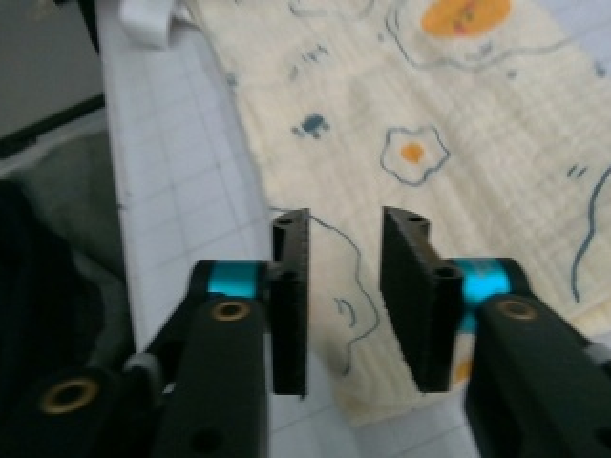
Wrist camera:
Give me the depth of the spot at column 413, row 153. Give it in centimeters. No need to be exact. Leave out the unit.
16
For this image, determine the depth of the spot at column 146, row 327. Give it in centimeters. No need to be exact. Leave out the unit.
16
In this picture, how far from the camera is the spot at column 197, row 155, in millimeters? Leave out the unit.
201
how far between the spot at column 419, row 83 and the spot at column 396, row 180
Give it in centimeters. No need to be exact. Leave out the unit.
5
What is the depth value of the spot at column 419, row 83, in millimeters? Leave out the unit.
185
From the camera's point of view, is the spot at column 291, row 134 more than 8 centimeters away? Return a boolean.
True
